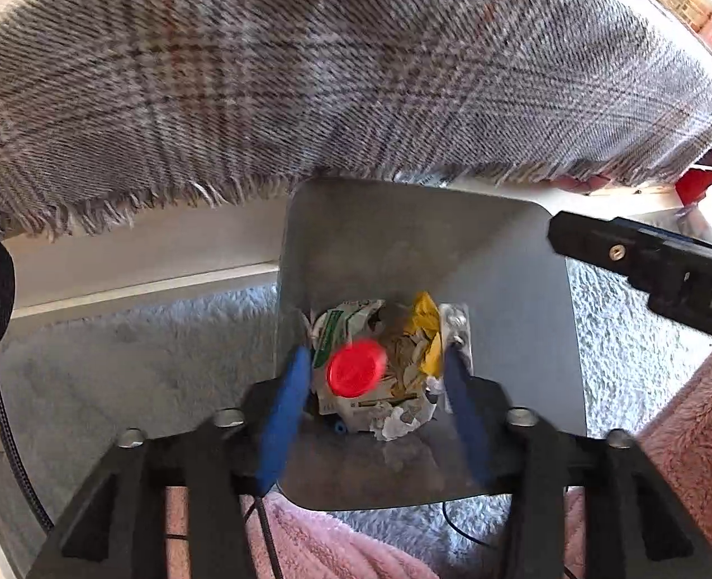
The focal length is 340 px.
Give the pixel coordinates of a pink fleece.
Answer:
[355, 577]

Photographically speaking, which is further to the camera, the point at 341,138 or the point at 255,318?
the point at 255,318

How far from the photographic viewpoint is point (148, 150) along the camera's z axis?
0.449 feet

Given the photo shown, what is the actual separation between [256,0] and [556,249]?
14.9 centimetres

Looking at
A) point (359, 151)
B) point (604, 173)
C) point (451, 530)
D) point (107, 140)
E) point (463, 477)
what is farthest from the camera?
point (451, 530)

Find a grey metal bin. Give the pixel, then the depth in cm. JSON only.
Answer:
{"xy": [416, 219], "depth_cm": 20.3}

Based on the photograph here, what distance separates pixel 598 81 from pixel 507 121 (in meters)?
0.067

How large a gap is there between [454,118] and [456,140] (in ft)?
0.074

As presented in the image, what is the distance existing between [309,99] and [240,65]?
3.8 cm

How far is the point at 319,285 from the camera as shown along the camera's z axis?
0.184 m

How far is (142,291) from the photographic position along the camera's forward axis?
34.8 cm

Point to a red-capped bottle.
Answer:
(356, 370)

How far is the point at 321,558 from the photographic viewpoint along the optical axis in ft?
0.788

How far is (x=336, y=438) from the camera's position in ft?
0.520

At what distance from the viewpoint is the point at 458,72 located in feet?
0.437

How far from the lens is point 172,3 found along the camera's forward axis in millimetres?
73

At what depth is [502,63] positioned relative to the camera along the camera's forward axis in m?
0.128

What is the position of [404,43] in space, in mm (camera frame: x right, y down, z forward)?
(18, -100, 114)

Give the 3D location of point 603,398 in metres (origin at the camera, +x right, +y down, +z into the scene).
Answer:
(0.392, 0.183, 0.428)

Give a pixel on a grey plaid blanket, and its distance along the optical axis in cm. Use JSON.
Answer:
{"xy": [321, 62], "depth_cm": 11.8}

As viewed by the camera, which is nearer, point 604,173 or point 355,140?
point 355,140
